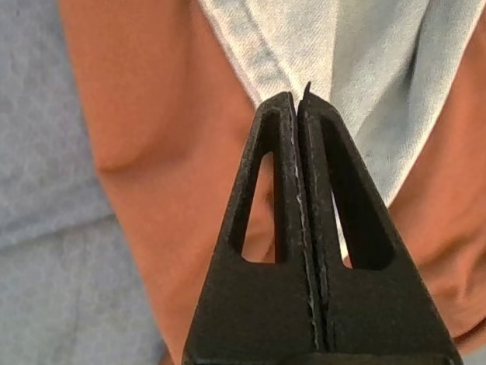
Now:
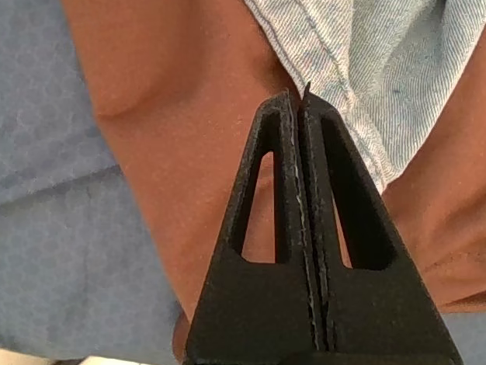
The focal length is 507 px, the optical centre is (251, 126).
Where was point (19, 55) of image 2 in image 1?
[29, 110]
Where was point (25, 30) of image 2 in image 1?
[36, 88]
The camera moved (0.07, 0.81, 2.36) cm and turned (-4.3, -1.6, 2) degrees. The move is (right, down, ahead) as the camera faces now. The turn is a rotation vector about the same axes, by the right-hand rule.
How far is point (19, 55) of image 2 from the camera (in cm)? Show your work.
Same point in image 1: (29, 110)
Lens distortion: small
Corrected for the turn = (29, 110) rotated by (4.3, 1.6, -2) degrees = (44, 80)
Parallax in x = 44 - 19 = 25 px
Pixels from centre = 44 - 251 = -207 px
Depth = (focal length * move right - pixels from centre * move ahead) / parallax = (507 * 0.07 - (-207) * 2.36) / 25 = (35.49 - (-488.52)) / 25 = 524.01 / 25 = 21.0 cm
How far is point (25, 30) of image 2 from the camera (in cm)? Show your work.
Same point in image 1: (36, 88)
Lens distortion: small
Corrected for the turn = (36, 88) rotated by (4.3, 1.6, -2) degrees = (49, 57)
Parallax in y = 57 - 30 = 27 px
Pixels from centre = 57 - 126 = -69 px
Depth = (focal length * move down - pixels from centre * move ahead) / parallax = (507 * 0.81 - (-69) * 2.36) / 27 = (410.67 - (-162.84)) / 27 = 573.51 / 27 = 21.2 cm
